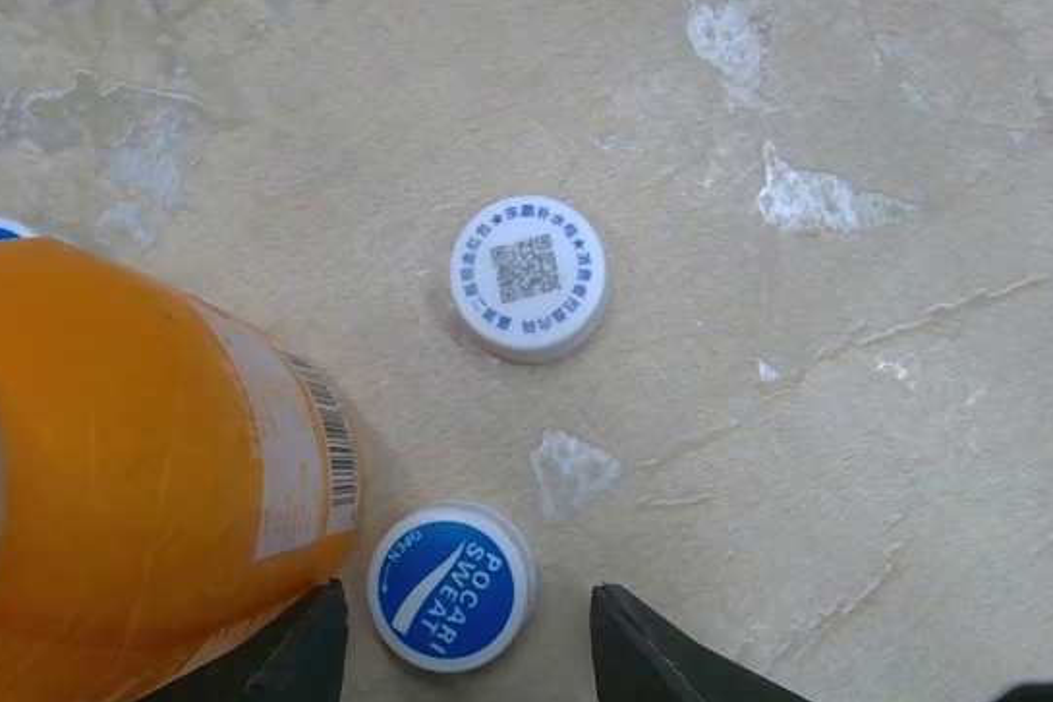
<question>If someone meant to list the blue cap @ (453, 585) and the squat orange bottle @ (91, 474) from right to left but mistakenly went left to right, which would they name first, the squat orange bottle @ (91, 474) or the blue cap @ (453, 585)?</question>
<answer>the squat orange bottle</answer>
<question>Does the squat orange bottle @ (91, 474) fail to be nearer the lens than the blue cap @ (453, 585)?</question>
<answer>no</answer>
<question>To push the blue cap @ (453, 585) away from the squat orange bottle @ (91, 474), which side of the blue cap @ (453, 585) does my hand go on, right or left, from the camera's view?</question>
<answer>left</answer>
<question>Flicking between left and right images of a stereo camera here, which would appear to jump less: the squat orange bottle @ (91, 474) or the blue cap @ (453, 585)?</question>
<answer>the blue cap</answer>
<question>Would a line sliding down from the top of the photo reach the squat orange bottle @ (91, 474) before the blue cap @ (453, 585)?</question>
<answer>yes</answer>
